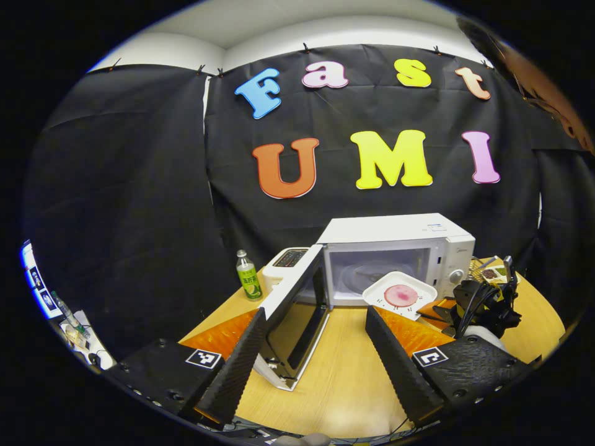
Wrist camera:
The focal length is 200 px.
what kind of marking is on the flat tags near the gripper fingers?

black and white square fiducial pattern

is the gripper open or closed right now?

The gripper is open.

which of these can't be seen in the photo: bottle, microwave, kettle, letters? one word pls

Kettle

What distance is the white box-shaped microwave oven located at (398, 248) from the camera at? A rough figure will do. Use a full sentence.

The scene depth at the white box-shaped microwave oven located at (398, 248) is 16 inches.

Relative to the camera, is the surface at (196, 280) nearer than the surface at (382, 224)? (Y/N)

N.

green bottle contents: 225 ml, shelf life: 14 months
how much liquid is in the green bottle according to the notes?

The green bottle holds 225 ml.

